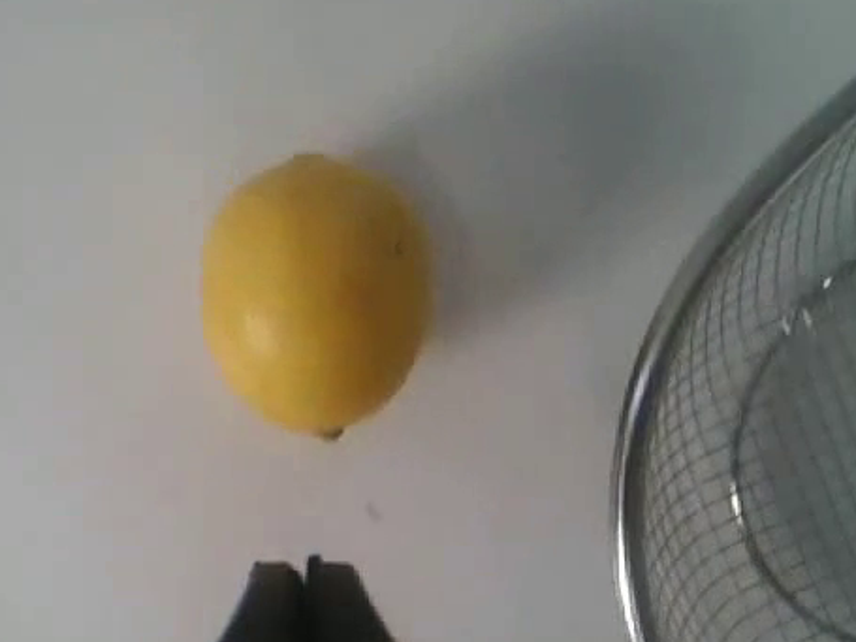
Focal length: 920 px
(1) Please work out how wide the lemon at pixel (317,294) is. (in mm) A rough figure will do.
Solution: approx. 55 millimetres
